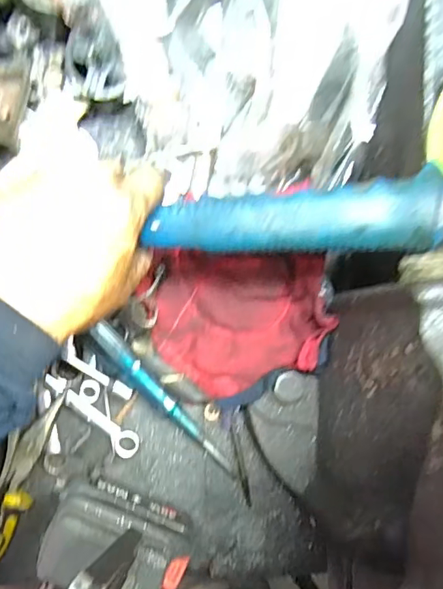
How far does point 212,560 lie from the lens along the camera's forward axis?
418 mm

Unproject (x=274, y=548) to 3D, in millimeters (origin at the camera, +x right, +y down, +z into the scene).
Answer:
(46, 238, 423)

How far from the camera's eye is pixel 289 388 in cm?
39.1

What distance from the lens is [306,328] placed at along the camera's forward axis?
1.275 feet

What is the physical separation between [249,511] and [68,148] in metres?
0.338

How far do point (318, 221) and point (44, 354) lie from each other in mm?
166

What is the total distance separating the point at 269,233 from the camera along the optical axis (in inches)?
11.94

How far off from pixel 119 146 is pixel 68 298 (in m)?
0.205

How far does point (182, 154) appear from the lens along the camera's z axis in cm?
41.6

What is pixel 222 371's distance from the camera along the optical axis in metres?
0.400

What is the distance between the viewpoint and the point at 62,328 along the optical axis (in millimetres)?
261

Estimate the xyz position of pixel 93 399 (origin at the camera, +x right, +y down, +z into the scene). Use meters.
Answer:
(-0.112, 0.094, 0.401)

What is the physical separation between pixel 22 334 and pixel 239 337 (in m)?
0.192

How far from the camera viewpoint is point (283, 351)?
391mm

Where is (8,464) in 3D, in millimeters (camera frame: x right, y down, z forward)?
(-181, 145, 374)

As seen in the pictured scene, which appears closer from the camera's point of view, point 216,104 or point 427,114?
point 427,114

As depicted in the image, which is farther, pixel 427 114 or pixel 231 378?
pixel 231 378

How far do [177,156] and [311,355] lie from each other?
18.6 cm

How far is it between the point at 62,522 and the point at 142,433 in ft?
0.376

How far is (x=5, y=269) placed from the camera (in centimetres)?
26.4
